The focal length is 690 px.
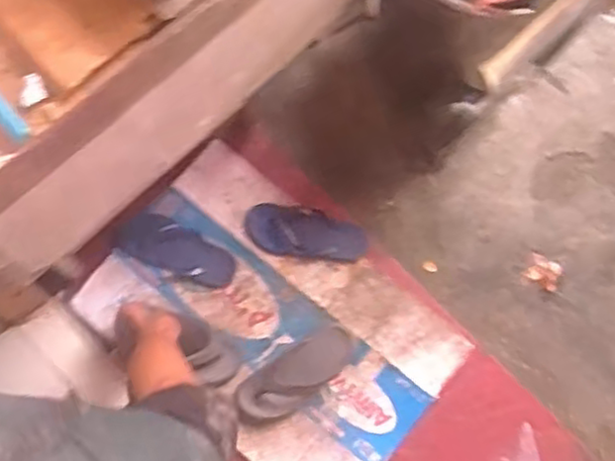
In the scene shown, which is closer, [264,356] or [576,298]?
[264,356]

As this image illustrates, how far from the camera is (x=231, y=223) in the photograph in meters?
1.384

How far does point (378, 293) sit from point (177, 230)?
1.391 feet

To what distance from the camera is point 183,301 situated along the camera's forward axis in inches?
53.60

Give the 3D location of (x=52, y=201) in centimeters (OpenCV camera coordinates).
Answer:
(-34.2, -4.0, 90.1)

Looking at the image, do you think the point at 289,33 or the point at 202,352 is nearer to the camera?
the point at 289,33

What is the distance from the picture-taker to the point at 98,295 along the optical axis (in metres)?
1.337

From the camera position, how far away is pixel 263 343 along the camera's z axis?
1346 mm

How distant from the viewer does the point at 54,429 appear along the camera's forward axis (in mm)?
533

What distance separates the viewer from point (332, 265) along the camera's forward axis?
1404 mm

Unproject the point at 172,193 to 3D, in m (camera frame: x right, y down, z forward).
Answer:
(-0.275, -0.076, 1.391)

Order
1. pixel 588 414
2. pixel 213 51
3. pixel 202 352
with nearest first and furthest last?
1. pixel 213 51
2. pixel 202 352
3. pixel 588 414

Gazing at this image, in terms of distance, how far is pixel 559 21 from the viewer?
1.138m

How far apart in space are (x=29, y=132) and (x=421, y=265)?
0.940m

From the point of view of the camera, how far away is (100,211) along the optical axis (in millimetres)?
1066

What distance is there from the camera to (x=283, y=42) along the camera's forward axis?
107.4cm

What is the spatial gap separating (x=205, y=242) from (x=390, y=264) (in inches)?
14.79

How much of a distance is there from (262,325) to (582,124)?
32.72 inches

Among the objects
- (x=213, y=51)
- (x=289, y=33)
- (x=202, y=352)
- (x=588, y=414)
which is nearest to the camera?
(x=213, y=51)

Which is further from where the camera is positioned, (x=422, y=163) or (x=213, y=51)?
(x=422, y=163)

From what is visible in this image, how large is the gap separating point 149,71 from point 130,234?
59.0cm

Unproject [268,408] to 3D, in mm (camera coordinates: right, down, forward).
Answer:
(-74, 337, 1296)

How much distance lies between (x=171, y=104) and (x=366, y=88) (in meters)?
0.722
